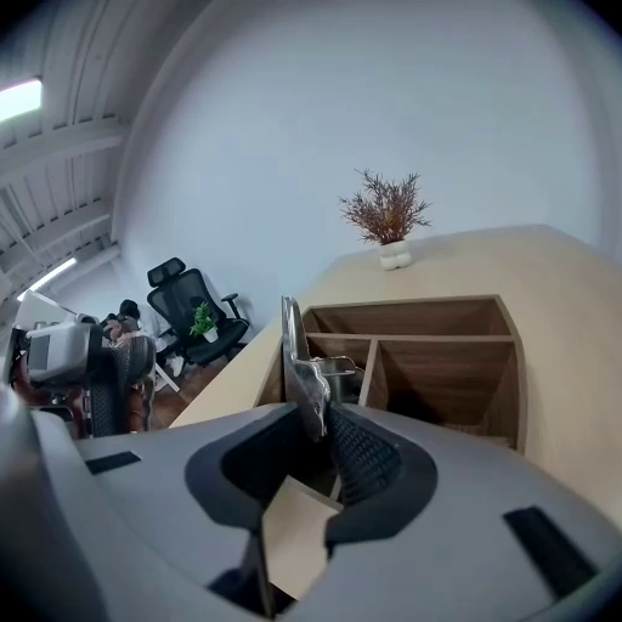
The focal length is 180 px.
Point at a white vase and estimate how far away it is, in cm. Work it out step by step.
Pixel: (394, 255)
Edge pixels: (380, 259), (409, 252)
Apparent span = sqrt((409 - 380)**2 + (259 - 252)**2) = 30 px
Actual span ~ 8.5 cm
Distance = focal length * actual span / apparent span = 180 * 8.5 / 30 = 51.0 cm
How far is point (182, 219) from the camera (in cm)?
124.2
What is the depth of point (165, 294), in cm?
126.3
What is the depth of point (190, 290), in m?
1.390
